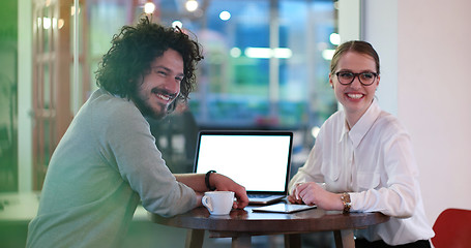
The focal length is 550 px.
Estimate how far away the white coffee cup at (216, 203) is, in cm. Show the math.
Edges: (201, 201), (234, 201)
Actual size ~ 10.8 cm
Size in the image = 234 - 201 = 33 px
Distance = focal length * actual size / size in the image = 550 * 10.8 / 33 = 180.0 cm
